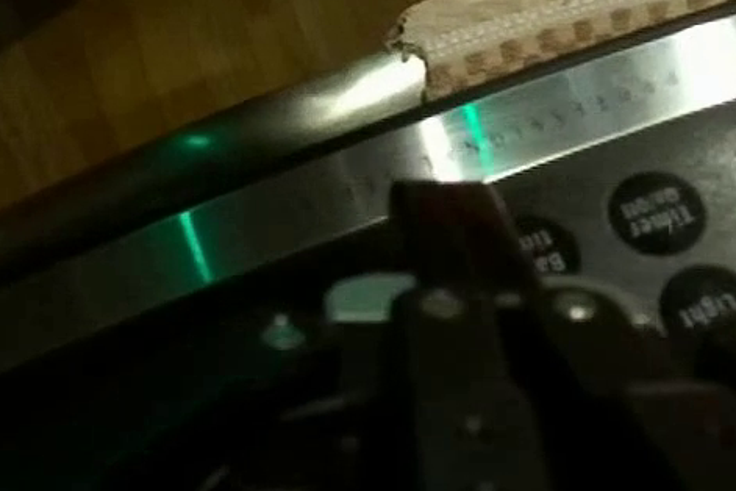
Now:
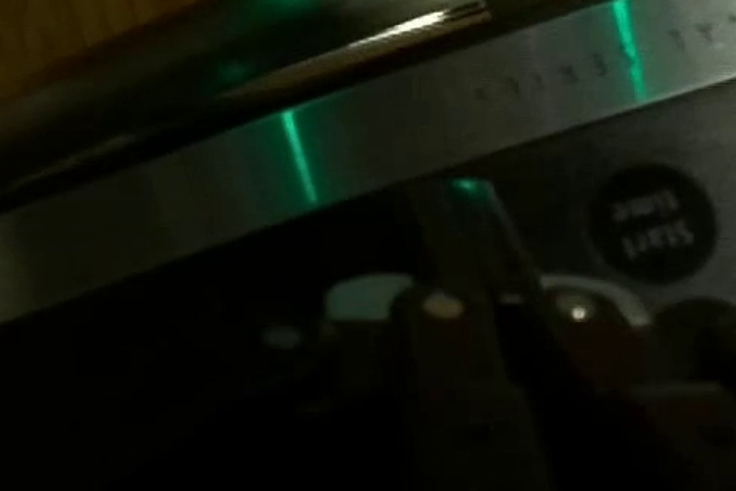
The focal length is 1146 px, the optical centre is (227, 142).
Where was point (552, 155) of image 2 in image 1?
[336, 253]
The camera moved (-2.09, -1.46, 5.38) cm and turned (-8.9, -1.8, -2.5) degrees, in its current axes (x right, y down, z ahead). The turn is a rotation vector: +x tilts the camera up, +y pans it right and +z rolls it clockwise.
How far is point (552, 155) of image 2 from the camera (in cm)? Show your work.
Same point in image 1: (336, 253)
Lens distortion: small
Corrected for the turn = (336, 253) rotated by (8.9, 1.8, 2.5) degrees = (371, 80)
Parallax in x = 371 − 552 = -181 px
Pixels from centre = 371 − 227 = 144 px
Depth = (focal length × move right − pixels from centre × move ahead) / parallax = (1146 × (-2.09) − 144 × 5.38) / (-181) = (-2395.14 − 774.72) / (-181) = -3169.86 / (-181) = 17.5 cm
